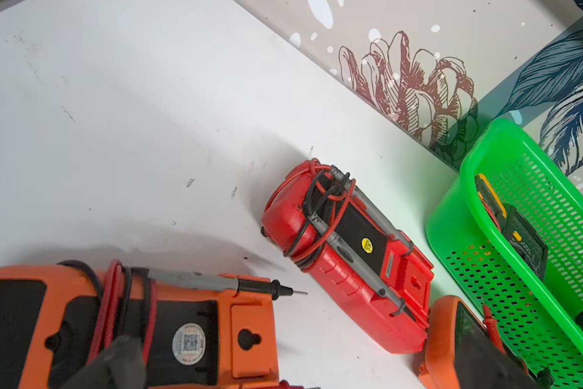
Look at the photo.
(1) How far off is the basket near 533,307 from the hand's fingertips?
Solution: 13.3 inches.
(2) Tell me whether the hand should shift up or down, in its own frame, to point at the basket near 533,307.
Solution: Down.
